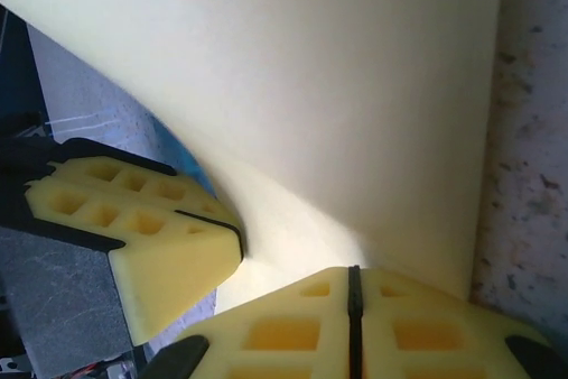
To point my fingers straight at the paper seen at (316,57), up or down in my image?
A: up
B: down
A
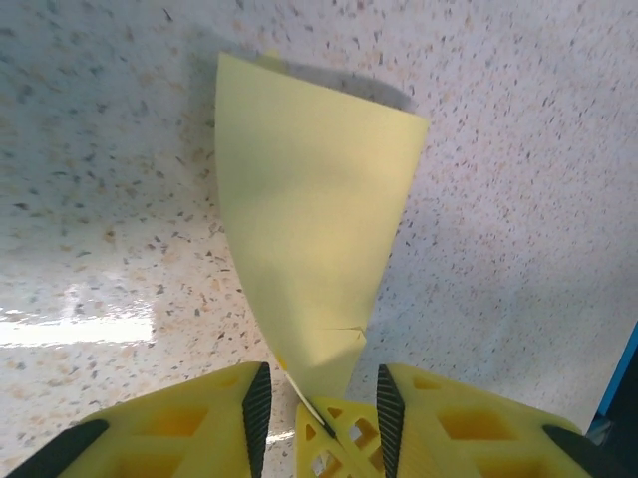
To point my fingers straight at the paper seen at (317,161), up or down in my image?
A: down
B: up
B
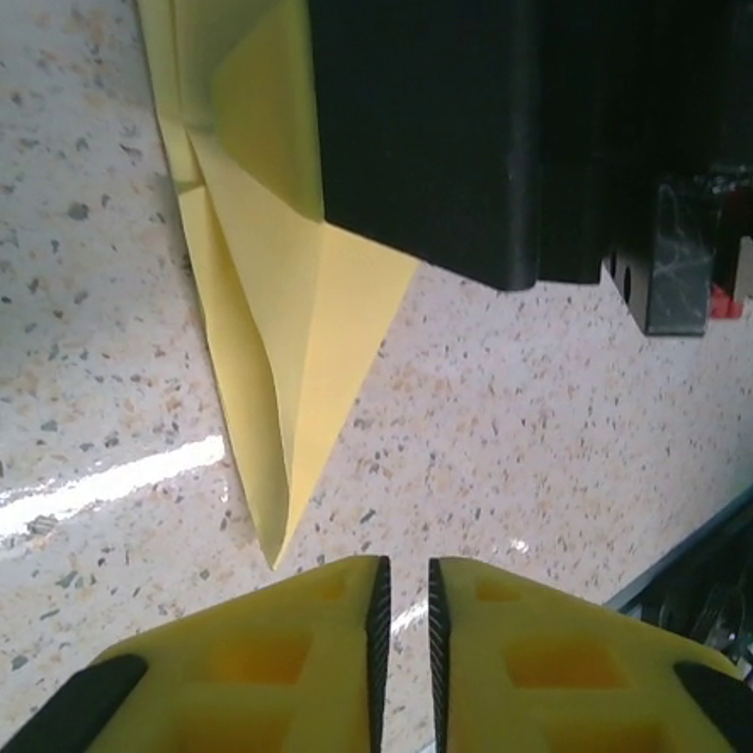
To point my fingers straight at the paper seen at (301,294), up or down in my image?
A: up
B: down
A
